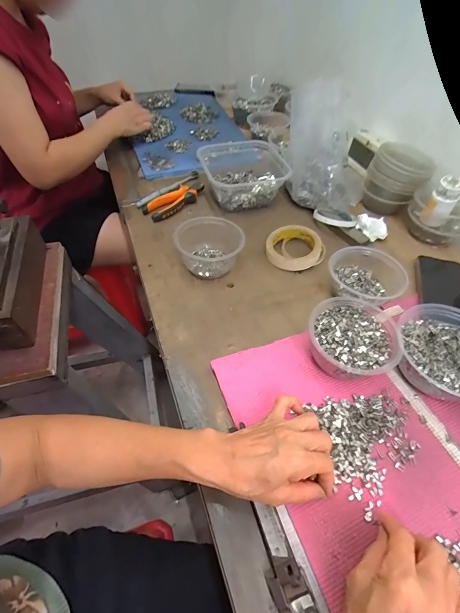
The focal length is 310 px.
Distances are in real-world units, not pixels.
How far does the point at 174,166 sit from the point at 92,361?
667 mm

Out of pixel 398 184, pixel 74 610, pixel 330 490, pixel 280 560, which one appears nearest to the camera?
pixel 280 560

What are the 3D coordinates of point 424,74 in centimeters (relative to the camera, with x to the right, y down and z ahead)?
(43.3, -51.7, 69.6)

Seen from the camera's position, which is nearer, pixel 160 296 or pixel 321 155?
pixel 160 296

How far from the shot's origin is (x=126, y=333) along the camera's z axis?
933 millimetres

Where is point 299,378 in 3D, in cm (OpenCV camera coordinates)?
(9.3, 9.7, 42.1)

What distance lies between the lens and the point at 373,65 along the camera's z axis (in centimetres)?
70.6

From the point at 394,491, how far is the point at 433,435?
0.294ft

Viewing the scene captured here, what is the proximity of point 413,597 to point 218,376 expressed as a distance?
0.881ft

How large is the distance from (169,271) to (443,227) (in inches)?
20.60

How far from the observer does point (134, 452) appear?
31.1cm

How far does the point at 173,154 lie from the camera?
78.9cm

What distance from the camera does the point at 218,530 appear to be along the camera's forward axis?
322mm

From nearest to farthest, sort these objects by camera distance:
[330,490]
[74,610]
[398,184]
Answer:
[330,490] → [74,610] → [398,184]

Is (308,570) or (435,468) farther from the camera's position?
(435,468)

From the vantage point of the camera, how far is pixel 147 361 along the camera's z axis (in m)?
1.020

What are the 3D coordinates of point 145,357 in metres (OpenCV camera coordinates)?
(-0.282, 0.170, 1.043)

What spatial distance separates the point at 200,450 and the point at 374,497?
19.6 cm

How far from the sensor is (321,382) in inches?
16.44

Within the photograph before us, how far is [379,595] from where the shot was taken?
23.3 centimetres

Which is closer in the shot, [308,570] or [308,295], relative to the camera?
[308,570]

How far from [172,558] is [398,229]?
709 millimetres

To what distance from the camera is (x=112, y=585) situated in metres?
0.410
